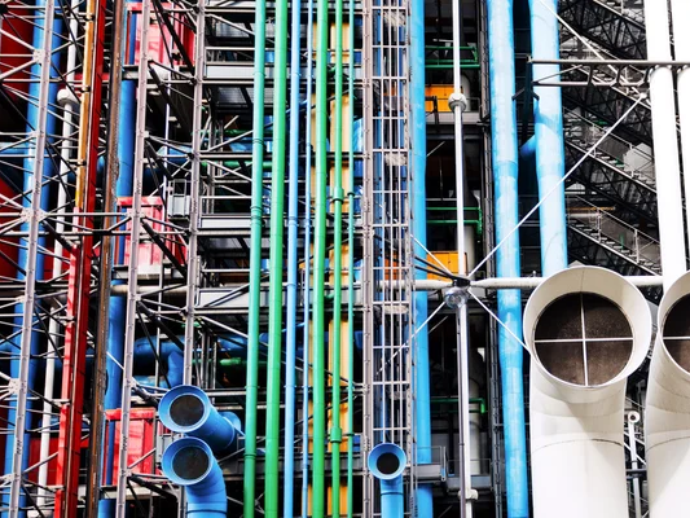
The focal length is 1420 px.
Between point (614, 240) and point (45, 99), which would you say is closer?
point (45, 99)

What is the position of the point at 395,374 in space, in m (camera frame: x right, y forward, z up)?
(1.08, 30.27, -2.47)

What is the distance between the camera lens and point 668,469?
22396 mm

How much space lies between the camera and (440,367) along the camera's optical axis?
3629 cm

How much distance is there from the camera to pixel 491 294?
33.2m

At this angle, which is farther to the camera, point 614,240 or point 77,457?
point 614,240

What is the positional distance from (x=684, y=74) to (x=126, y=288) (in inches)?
491

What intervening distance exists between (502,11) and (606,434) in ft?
48.8

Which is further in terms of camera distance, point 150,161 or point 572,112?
point 572,112

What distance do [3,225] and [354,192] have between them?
22.7 ft

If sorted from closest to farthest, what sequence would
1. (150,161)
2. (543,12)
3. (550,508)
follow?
(550,508) < (150,161) < (543,12)

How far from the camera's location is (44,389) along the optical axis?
102 ft

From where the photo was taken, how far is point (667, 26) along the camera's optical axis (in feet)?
88.2

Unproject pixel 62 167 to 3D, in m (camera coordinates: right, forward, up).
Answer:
(-6.74, 33.85, 2.18)

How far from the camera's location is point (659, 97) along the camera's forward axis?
2637cm

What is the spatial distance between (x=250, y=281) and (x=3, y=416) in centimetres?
1005

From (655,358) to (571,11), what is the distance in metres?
16.7

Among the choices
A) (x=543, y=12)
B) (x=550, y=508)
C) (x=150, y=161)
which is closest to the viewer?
(x=550, y=508)

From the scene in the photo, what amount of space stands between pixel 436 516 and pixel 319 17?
12.1m

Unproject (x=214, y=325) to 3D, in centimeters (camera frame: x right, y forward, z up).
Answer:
(-256, 2774, -130)

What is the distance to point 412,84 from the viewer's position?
33.1m

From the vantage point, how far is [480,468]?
33.6 m

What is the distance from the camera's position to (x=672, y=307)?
2244cm
